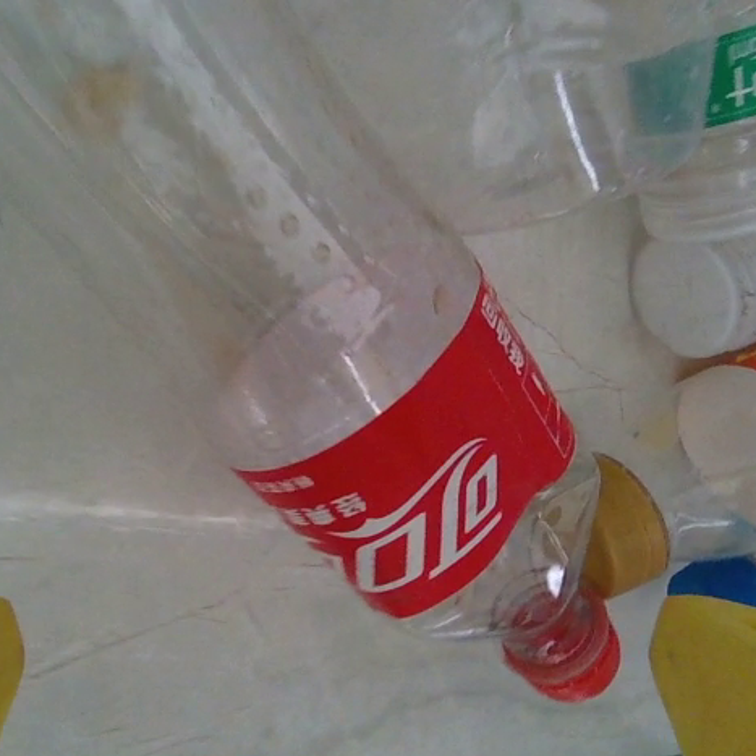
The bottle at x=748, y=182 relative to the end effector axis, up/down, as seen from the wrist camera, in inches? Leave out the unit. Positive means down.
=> -2.0
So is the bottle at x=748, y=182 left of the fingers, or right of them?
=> right
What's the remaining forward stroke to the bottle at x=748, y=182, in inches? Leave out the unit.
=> 3.6
